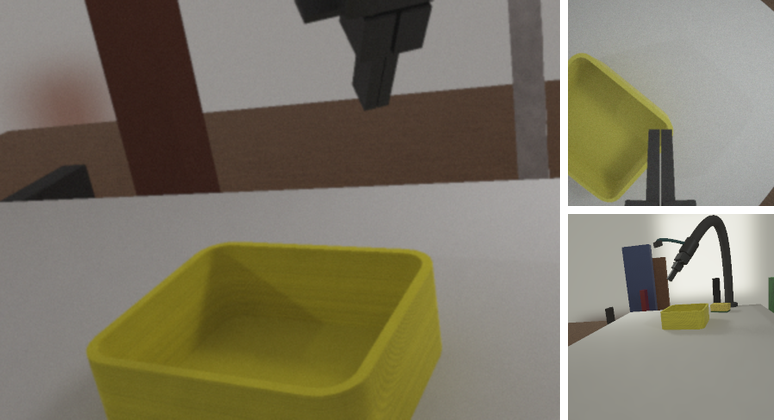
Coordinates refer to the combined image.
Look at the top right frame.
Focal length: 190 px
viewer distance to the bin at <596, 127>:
31.7 cm
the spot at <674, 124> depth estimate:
33.0 cm
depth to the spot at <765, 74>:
33.8 cm
